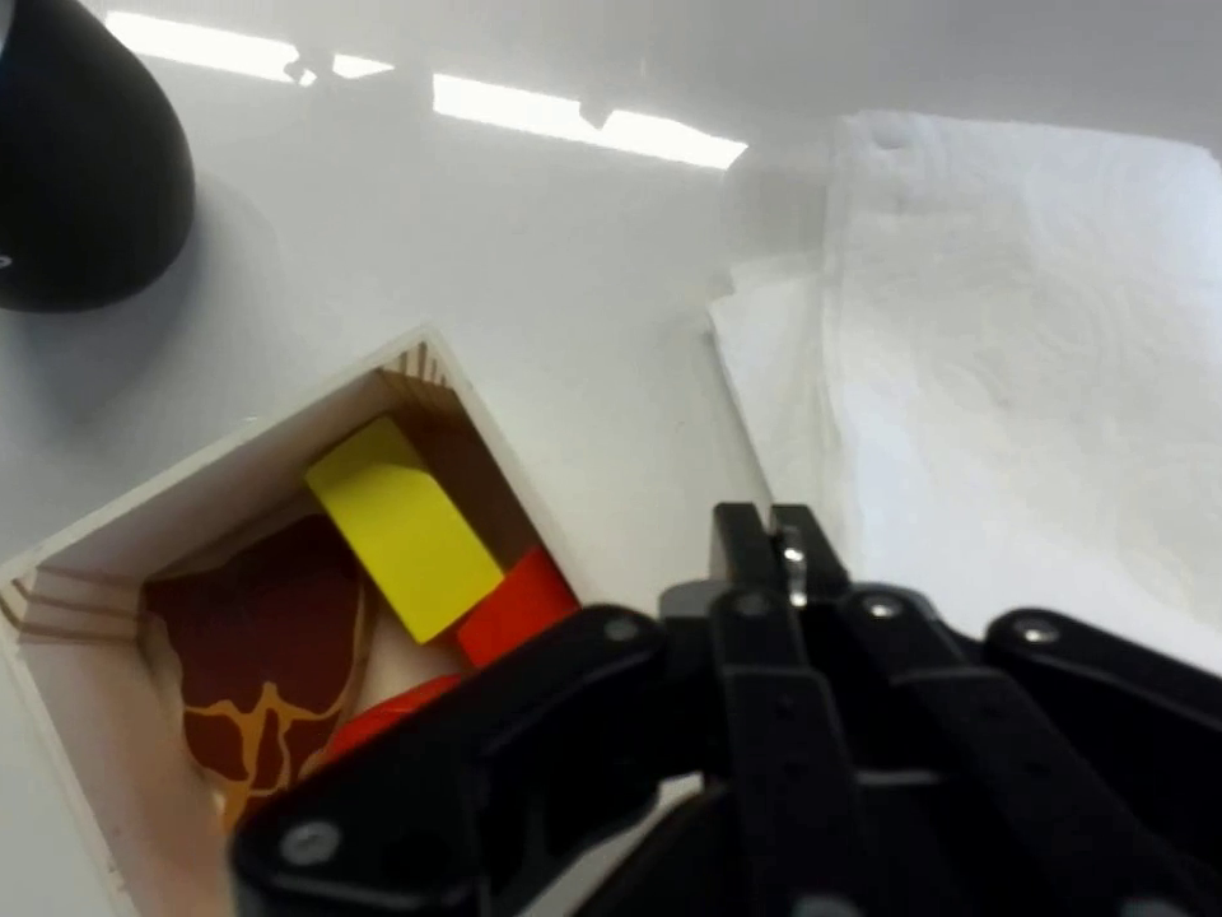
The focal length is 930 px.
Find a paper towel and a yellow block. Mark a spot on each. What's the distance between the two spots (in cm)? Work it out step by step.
Paper towel: at (1004, 377), depth ≈ 27.6 cm
Yellow block: at (421, 552), depth ≈ 25.6 cm
Difference in the image plane ≈ 17.6 cm
Depth difference = 27.6 - 25.6 = 2.0 cm
Total distance = √(difference in the image plane² + depth difference²) = √(17.6² + 2.0²) = 17.7 cm
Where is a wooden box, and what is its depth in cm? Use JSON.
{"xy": [65, 594], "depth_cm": 24.4}
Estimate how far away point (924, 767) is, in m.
0.098
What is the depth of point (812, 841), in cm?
7.7
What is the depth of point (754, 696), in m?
0.099
